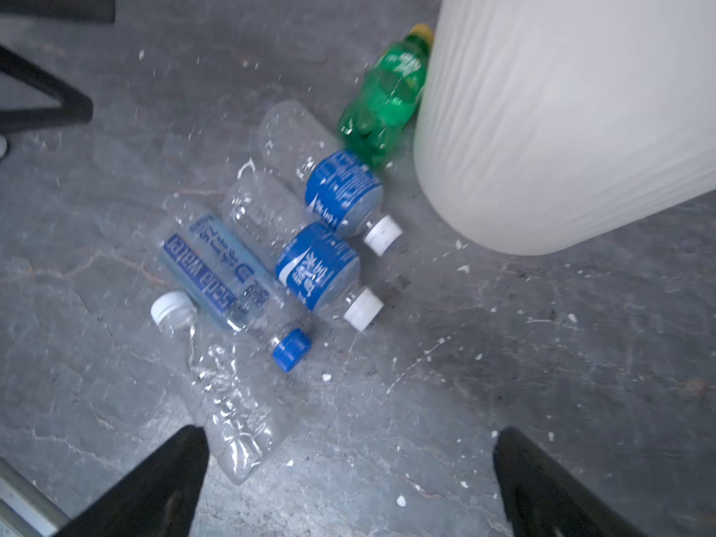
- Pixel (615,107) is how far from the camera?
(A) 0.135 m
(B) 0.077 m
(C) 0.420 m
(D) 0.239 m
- (A) 0.135 m
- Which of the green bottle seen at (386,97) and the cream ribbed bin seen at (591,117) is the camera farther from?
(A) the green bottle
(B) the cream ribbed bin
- (A) the green bottle
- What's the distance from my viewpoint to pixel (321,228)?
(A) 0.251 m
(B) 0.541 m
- (A) 0.251 m
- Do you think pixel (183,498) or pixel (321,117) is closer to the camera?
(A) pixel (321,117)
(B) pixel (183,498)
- (B) pixel (183,498)
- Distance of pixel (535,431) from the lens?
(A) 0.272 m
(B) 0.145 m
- (A) 0.272 m
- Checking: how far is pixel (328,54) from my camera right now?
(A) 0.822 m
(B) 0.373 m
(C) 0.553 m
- (B) 0.373 m
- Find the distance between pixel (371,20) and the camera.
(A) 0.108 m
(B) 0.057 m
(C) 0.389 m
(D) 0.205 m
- (C) 0.389 m
